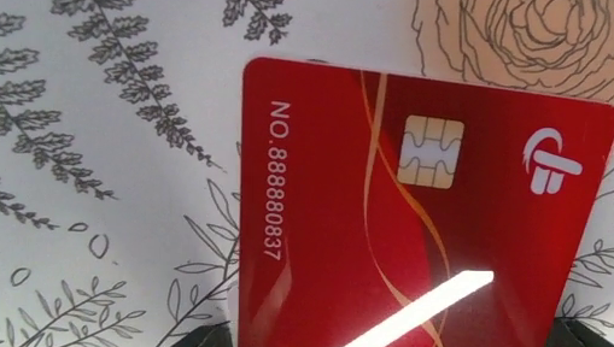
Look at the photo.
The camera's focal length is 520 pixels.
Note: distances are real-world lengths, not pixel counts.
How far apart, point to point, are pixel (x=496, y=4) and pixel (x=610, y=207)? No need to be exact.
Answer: It's about 4 centimetres.
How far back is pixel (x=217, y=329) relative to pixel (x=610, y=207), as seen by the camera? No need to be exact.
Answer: Around 2 centimetres deeper.
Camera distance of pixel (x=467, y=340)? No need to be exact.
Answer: Roughly 9 centimetres.
